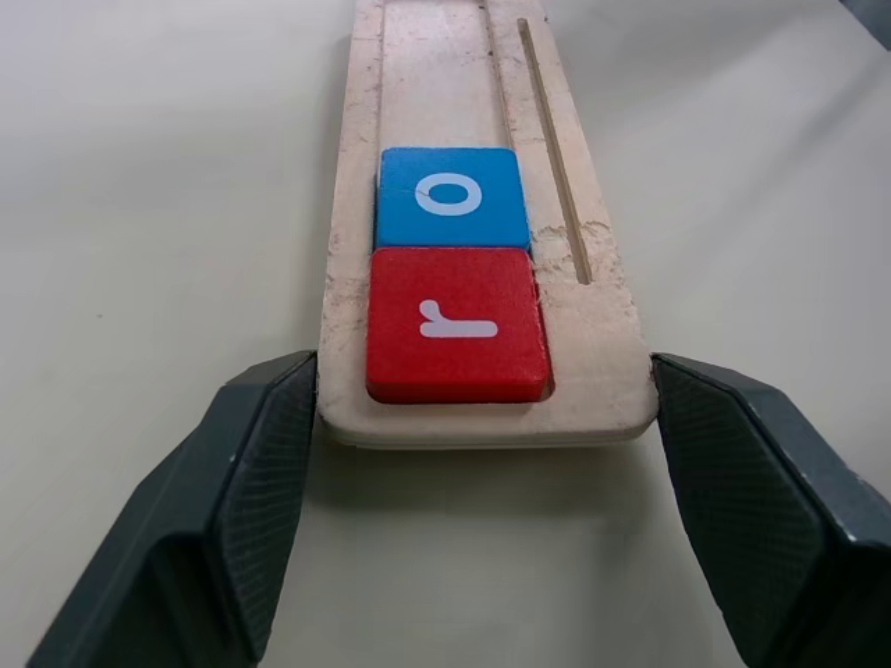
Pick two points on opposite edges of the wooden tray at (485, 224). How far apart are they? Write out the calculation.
True size ≈ 6.2 cm
Opposite edges: (332, 224), (610, 224)
Size in the image = 610 − 332 = 278 px
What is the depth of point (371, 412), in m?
0.092
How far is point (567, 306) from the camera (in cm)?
10.8
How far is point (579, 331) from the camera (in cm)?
10.4
